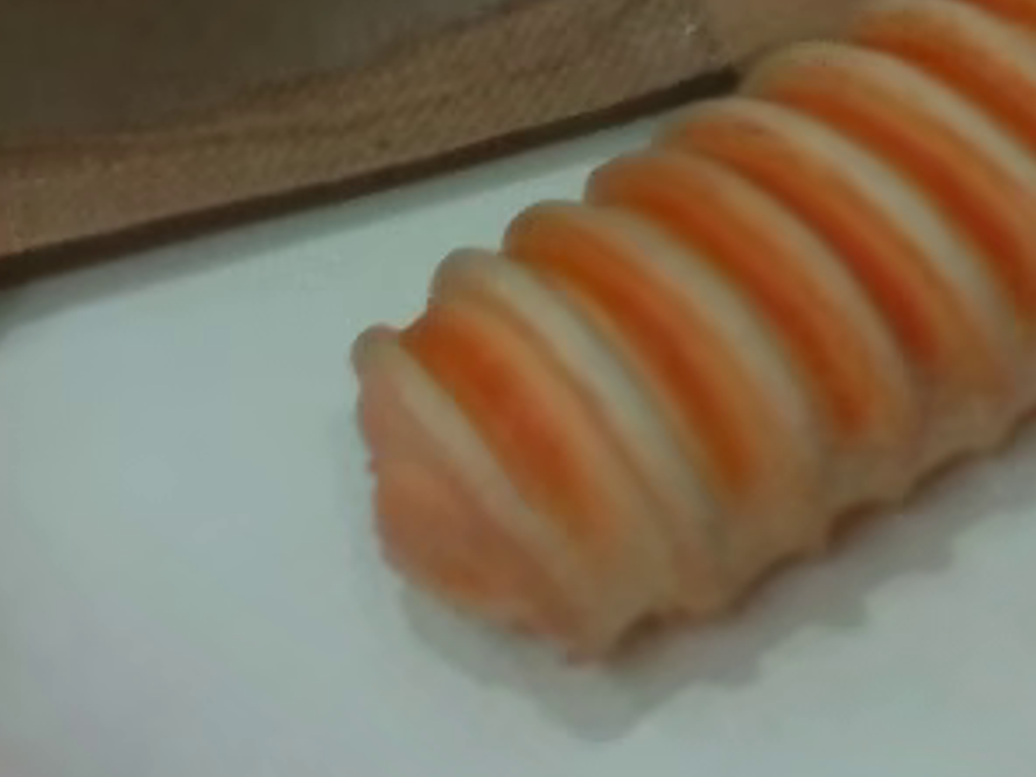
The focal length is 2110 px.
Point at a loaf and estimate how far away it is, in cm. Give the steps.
Position in the image: (859, 260)
Endpoints: (708, 107), (930, 472)
Size in pixels = √((930 - 708)² + (472 - 107)²) = 427 px
Physical size ≈ 5.6 cm
Depth = focal length × physical size / size in pixels = 2110 × 5.6 / 427 = 27.7 cm
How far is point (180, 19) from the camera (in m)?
0.375
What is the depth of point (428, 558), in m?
0.263
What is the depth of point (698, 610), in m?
0.258
